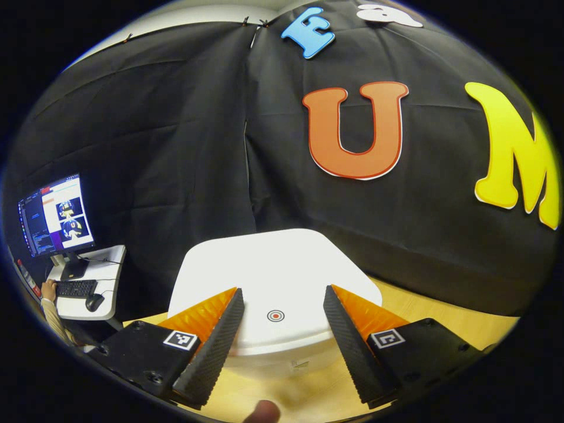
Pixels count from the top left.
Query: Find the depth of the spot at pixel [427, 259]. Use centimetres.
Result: About 33.0 centimetres.
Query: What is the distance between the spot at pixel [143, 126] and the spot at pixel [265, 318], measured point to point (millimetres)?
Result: Looks like 784 millimetres.
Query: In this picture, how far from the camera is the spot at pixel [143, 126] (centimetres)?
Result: 49.6 centimetres from the camera.
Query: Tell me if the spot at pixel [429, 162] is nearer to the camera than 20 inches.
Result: Yes.
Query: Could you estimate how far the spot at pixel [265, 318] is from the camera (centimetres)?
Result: Estimated at 13.5 centimetres.
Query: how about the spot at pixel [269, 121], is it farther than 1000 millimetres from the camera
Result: No.
